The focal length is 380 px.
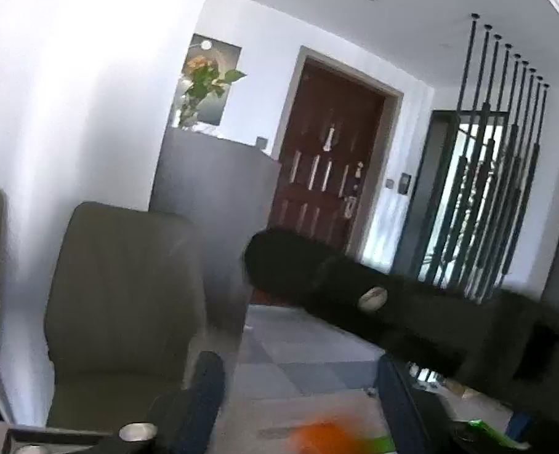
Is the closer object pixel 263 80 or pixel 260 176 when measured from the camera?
pixel 260 176

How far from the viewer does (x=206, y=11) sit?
2315 mm

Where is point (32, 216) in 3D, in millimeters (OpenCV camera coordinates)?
(-689, -44, 888)

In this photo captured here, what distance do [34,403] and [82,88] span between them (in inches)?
38.98

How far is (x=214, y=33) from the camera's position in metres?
2.378

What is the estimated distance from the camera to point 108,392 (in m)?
0.849

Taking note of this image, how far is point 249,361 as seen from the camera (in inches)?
84.22

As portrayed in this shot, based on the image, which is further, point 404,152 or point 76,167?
point 404,152

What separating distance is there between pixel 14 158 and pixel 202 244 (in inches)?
24.90

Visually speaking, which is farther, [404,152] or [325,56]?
[404,152]

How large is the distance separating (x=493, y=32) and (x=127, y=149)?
6.870 feet

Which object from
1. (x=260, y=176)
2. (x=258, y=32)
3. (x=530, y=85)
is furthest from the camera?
(x=258, y=32)

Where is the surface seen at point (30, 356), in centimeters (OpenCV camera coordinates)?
(-78.1, 37.9, 93.3)

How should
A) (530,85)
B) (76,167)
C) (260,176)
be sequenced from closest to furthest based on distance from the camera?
(76,167)
(260,176)
(530,85)

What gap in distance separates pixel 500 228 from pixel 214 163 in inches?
81.31

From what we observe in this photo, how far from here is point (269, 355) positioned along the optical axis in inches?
89.59

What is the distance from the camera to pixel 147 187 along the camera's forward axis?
1044 mm

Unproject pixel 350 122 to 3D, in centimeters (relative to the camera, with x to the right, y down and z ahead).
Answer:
(58.6, -88.9, 305.0)

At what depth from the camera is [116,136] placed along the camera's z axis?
38.42 inches

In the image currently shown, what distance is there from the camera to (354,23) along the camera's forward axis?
2389 mm

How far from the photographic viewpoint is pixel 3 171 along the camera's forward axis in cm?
82.1

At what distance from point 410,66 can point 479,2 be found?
50.16 inches

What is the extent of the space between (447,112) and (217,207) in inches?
102.05
